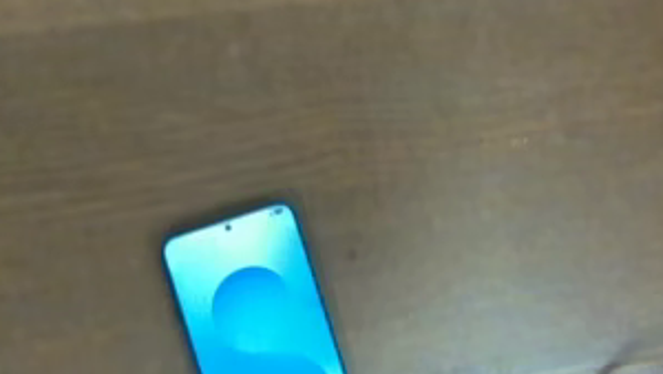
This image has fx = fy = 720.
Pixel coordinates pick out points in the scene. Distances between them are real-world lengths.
Question: Kindly provide the distance between pixel <237, 304> and pixel <36, 224>.
Answer: 11.0 cm

Question: What's the front-to-back distance from pixel <36, 224> to pixel <418, 118>, relative to the camera?
Answer: 7.7 cm

Question: Seen from the camera, which is farther off, pixel <23, 355> or pixel <500, 23>?
Answer: Pixel <500, 23>

